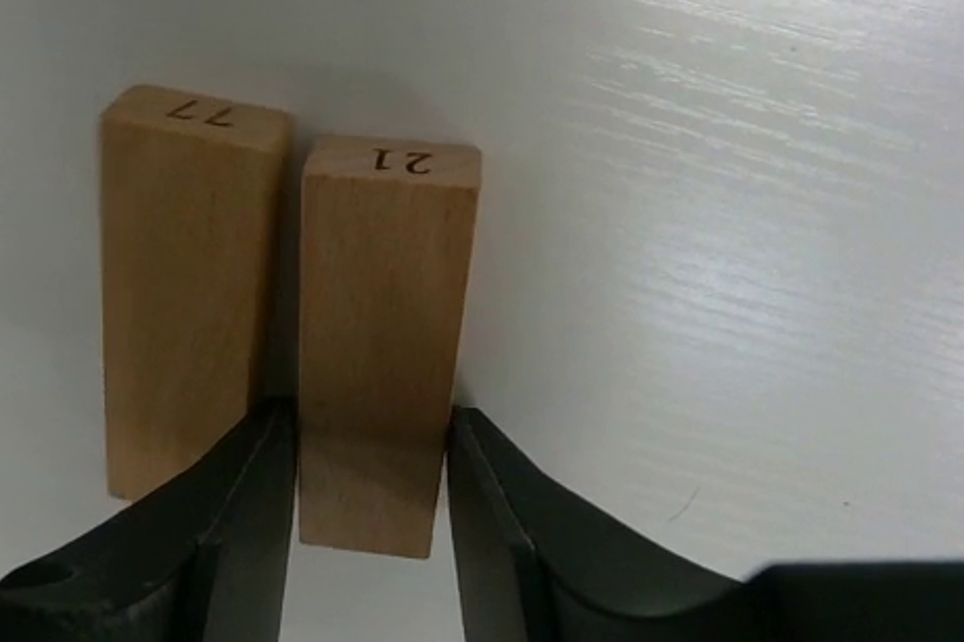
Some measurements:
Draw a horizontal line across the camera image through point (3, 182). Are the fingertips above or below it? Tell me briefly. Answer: The fingertips appear below point (3, 182) in the camera image.
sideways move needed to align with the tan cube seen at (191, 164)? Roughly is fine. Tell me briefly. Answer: Probably 2 cm left.
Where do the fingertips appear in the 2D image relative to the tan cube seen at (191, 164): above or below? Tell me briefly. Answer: The fingertips appear below the tan cube seen at (191, 164) in the 2D image.
